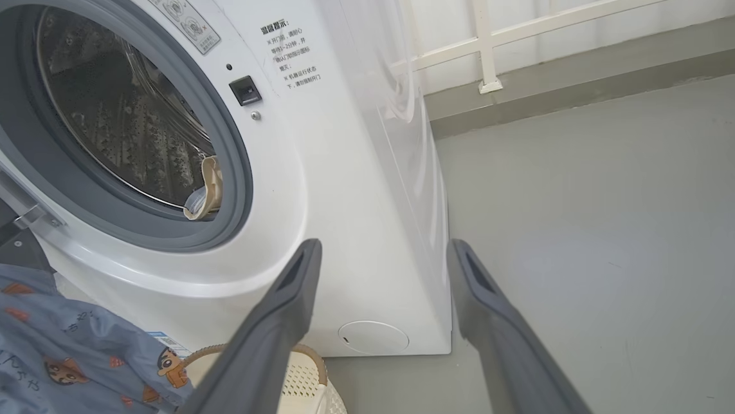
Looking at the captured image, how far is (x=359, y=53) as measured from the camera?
240mm

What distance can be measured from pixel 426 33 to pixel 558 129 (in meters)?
0.442

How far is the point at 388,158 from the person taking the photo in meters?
0.274

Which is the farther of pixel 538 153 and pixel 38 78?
pixel 538 153

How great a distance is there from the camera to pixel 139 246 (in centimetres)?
41.8

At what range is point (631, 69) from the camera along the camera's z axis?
736mm

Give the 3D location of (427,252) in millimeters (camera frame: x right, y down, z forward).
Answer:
(70, 53, 368)

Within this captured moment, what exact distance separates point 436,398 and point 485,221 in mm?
336

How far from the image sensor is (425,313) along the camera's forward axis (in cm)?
37.5

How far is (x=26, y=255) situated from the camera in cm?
39.1

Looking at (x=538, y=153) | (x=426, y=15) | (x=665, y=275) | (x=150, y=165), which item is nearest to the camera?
(x=665, y=275)

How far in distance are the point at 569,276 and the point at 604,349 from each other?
0.375ft

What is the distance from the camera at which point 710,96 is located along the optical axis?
0.637 meters

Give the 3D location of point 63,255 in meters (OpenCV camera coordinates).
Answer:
(-0.419, 0.067, 0.433)

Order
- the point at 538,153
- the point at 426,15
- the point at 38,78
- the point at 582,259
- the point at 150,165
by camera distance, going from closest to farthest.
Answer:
the point at 38,78, the point at 582,259, the point at 150,165, the point at 538,153, the point at 426,15

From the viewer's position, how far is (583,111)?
0.771 m

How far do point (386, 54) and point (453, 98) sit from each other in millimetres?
677

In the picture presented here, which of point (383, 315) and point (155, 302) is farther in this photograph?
point (155, 302)

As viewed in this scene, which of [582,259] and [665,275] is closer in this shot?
[665,275]

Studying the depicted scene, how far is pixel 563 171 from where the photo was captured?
64.8 centimetres

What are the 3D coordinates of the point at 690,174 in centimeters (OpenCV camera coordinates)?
(56.3, -5.7, 52.0)

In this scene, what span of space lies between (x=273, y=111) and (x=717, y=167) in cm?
72.3

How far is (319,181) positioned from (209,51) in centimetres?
12.8
